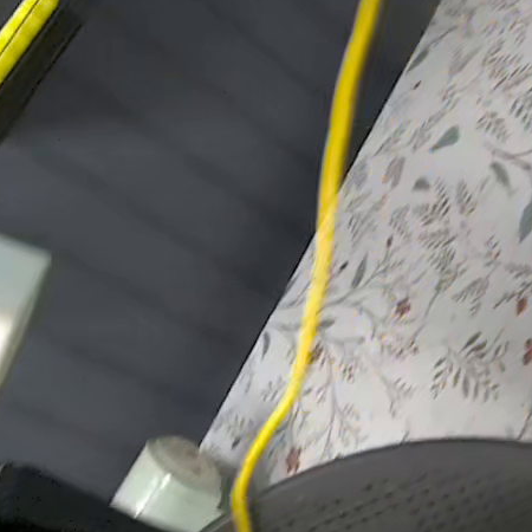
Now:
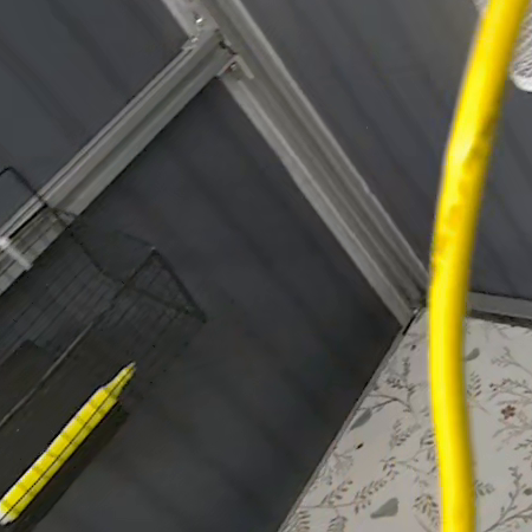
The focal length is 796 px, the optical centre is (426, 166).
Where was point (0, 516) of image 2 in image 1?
out of view
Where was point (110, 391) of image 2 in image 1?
out of view
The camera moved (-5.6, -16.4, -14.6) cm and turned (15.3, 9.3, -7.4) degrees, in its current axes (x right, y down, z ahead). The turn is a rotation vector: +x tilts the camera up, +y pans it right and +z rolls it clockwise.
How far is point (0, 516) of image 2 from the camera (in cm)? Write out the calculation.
In image 1: out of view, so can't triangulate
Estimated depth ≈ 52.7 cm
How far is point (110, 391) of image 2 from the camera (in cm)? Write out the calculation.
In image 1: out of view, so can't triangulate
Estimated depth ≈ 58.1 cm
